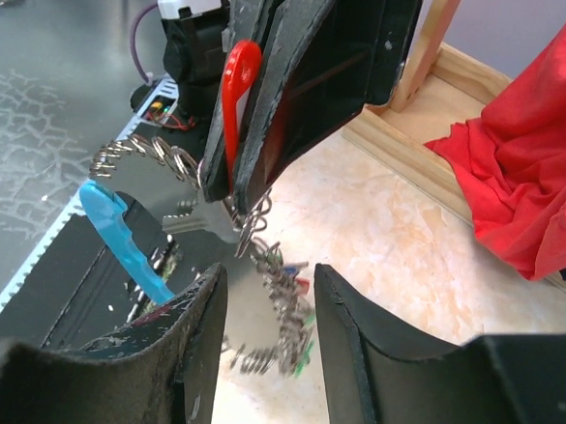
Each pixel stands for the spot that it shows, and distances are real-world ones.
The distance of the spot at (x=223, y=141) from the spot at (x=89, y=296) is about 33 centimeters.
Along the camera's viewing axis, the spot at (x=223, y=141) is 11 centimeters out.
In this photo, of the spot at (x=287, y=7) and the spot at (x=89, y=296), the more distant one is the spot at (x=89, y=296).
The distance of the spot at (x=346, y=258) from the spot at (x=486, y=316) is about 16 centimeters.
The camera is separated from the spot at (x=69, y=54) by 57 centimeters.
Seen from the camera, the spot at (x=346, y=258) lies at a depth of 43 centimeters.
